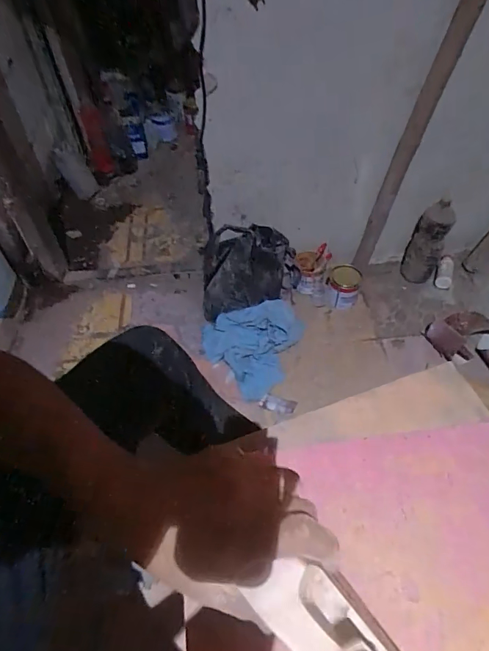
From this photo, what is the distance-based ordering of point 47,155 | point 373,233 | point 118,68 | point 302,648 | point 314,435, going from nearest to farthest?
1. point 302,648
2. point 314,435
3. point 373,233
4. point 47,155
5. point 118,68

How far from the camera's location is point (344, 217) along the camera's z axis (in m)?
1.41

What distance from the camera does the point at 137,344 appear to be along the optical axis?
0.61 m

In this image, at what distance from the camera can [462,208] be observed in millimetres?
1400

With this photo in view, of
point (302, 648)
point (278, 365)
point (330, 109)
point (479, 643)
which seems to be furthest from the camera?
point (278, 365)

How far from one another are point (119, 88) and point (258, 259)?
135.0cm

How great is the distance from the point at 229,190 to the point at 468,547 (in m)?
1.10

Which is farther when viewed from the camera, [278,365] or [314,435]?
[278,365]

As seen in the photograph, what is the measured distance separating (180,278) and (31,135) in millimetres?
803

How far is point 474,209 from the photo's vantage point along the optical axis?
4.630 feet

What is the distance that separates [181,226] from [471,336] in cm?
111.2

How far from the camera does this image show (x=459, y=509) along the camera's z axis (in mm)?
624

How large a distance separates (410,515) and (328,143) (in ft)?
3.22

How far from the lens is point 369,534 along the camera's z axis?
0.60 m

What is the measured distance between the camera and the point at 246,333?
128.1 centimetres

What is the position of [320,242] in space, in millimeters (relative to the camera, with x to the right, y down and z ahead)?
(271, -295, 1505)

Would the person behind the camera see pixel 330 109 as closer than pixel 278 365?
Yes

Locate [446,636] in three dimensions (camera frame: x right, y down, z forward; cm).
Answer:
(26.0, 40.3, 52.2)

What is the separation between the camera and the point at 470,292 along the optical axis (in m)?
1.40

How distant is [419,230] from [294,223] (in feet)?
1.33

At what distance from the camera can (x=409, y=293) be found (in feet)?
4.67

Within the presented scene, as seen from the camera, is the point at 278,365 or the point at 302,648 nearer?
the point at 302,648

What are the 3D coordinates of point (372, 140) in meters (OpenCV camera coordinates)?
(0.353, -0.509, 1.172)
